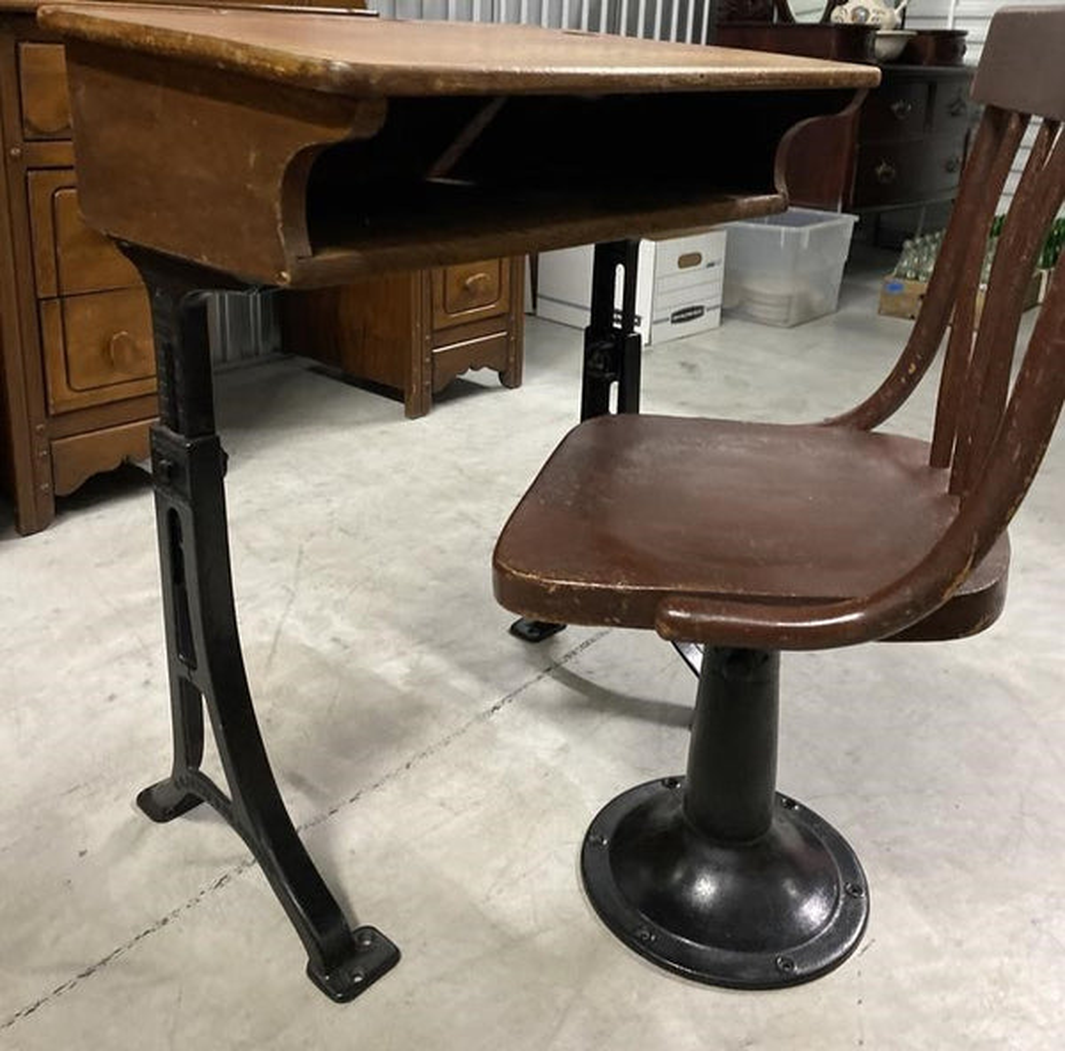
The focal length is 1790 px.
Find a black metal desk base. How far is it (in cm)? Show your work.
Pixel: (217, 643)
Opposite edges: (137, 249), (334, 1000)
Size in pixels = sqrt((334 - 137)**2 + (1000 - 249)**2) = 776 px
Actual size ~ 62.1 cm
Distance from the camera = focal length * actual size / size in pixels = 1790 * 62.1 / 776 = 143.2 cm
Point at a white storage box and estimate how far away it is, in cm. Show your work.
Pixel: (657, 286)
Opposite edges: (536, 290), (723, 283)
Size in pixels = sqrt((723 - 536)**2 + (290 - 283)**2) = 187 px
Actual size ~ 35.4 cm
Distance from the camera = focal length * actual size / size in pixels = 1790 * 35.4 / 187 = 338.9 cm
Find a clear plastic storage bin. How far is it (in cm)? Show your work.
Pixel: (787, 265)
Opposite edges: (723, 304), (856, 221)
Size in pixels = sqrt((856 - 723)**2 + (304 - 221)**2) = 157 px
Actual size ~ 31.4 cm
Distance from the camera = focal length * actual size / size in pixels = 1790 * 31.4 / 157 = 358.0 cm
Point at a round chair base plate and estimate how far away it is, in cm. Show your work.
Pixel: (723, 892)
Opposite edges: (581, 856), (865, 924)
Size in pixels = sqrt((865 - 581)**2 + (924 - 856)**2) = 292 px
Actual size ~ 24.6 cm
Distance from the camera = focal length * actual size / size in pixels = 1790 * 24.6 / 292 = 150.8 cm
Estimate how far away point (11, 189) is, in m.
2.010
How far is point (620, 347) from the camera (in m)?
1.767
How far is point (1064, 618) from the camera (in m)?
2.055
